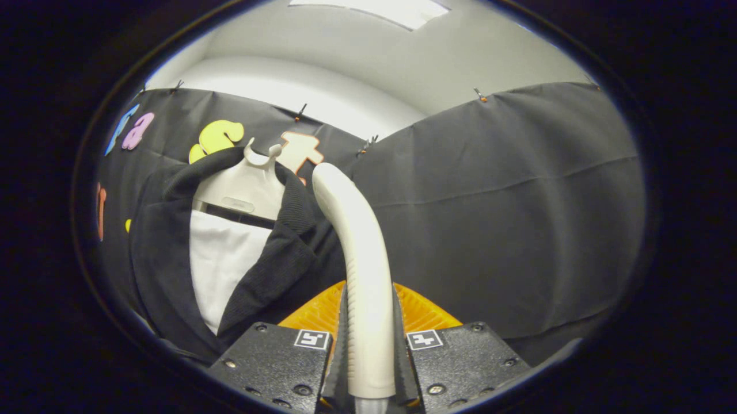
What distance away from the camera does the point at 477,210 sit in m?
0.350

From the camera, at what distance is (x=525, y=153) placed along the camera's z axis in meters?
0.278

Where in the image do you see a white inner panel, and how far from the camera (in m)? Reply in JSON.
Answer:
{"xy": [221, 259], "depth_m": 0.149}

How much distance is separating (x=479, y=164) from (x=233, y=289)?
516 mm

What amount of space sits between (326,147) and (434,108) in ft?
4.571

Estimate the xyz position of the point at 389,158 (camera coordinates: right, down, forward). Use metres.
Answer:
(0.056, -0.209, 0.641)

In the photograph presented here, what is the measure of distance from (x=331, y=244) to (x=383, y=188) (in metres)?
0.394

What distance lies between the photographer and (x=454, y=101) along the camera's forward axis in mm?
1335

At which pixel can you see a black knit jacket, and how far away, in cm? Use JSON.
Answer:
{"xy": [270, 275], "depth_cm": 16.5}

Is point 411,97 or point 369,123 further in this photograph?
point 411,97

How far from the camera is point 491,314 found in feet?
0.801

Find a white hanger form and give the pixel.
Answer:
(242,187)

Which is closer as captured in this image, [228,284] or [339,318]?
[339,318]

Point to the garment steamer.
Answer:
(359, 253)

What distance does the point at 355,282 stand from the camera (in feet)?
0.347

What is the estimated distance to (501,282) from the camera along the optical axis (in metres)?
0.261

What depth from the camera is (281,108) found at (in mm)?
620

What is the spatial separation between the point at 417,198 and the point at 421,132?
0.285 metres

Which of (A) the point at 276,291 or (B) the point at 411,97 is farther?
(B) the point at 411,97

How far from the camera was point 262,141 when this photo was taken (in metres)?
0.563

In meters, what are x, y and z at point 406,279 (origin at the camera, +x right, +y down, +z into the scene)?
(0.075, 0.184, 0.397)
